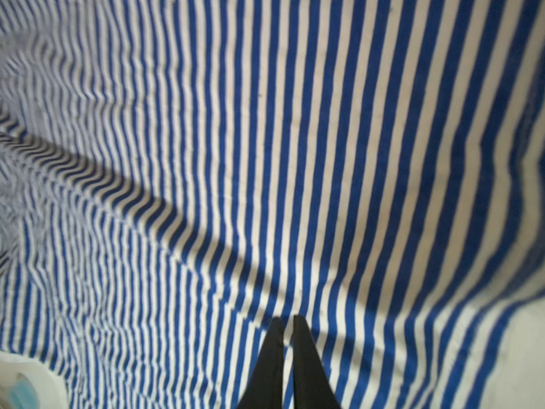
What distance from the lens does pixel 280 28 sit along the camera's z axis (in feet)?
0.341

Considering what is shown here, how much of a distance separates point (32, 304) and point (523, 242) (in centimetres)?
42.4

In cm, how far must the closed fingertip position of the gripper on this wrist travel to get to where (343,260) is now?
4.2

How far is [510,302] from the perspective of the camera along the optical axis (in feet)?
0.295

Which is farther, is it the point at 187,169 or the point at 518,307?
the point at 187,169

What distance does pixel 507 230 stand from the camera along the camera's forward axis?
85mm

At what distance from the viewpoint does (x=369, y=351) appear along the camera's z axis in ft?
0.385

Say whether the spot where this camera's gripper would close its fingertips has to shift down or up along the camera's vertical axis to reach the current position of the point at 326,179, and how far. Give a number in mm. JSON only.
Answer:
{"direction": "up", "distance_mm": 59}

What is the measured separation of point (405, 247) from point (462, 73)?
0.224 feet

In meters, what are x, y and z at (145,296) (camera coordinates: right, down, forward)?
(-0.100, 0.068, 0.190)

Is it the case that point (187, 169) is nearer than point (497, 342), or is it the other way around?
point (497, 342)

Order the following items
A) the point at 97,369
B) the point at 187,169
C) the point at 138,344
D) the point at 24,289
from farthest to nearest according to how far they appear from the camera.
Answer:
1. the point at 24,289
2. the point at 97,369
3. the point at 138,344
4. the point at 187,169

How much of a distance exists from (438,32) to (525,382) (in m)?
0.143

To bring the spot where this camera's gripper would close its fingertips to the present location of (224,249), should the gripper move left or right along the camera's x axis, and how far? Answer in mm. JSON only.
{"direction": "left", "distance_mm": 34}

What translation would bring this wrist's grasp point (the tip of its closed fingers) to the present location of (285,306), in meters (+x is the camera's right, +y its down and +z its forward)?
(0.003, 0.006, 0.037)

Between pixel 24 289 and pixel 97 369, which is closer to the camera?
pixel 97 369

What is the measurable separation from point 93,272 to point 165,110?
0.159 m

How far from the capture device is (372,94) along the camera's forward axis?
0.095 metres

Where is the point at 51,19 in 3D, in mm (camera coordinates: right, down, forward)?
(-152, -120, 165)

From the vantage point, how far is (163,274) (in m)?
0.175

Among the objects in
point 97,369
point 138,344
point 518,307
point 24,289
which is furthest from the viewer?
point 24,289

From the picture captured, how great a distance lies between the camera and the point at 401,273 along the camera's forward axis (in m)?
0.103

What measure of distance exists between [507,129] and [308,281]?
104 mm

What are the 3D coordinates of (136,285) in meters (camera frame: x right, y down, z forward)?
(-0.108, 0.060, 0.192)

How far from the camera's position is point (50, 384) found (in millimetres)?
309

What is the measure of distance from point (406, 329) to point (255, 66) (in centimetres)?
14.0

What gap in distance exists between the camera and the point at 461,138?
0.085 m
